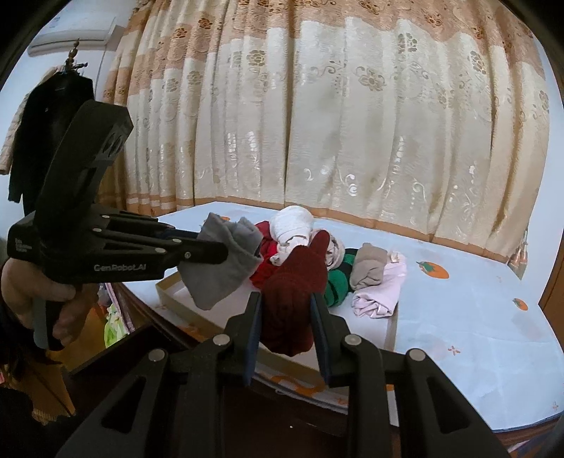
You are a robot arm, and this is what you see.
Point column 391, row 263 is it farther from camera than the dark maroon knitted garment at column 292, row 299?
A) Yes
B) No
A
Tell me the distance between the camera and point column 426, row 150.
A) 0.229m
B) 0.056m
C) 0.113m
D) 0.466m
D
In this picture, how far from the camera is point column 375, row 258?
A) 0.564m
B) 0.292m
B
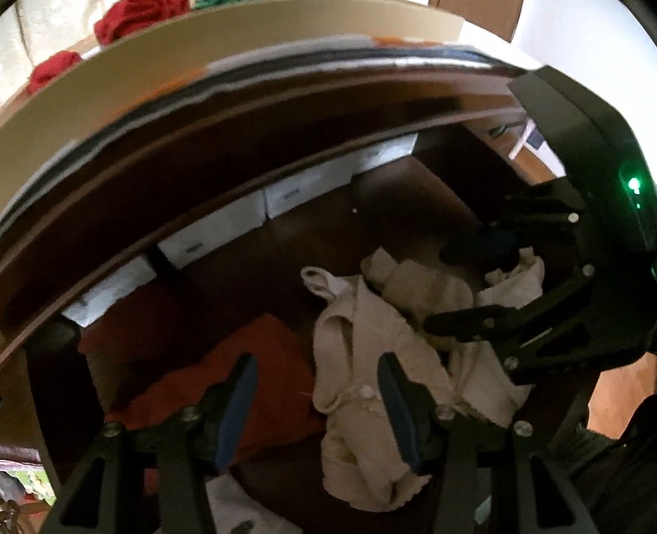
The beige underwear at column 361, row 379 is it farther from camera than the open drawer at column 397, row 196?
A) Yes
B) No
B
Tell me the distance between the camera and point column 182, row 367.
A) 0.356m
B) 1.509m
C) 0.733m
D) 0.173m
D
In this picture, how far from the camera is point column 408, row 340?
A) 0.284m
B) 0.164m
B
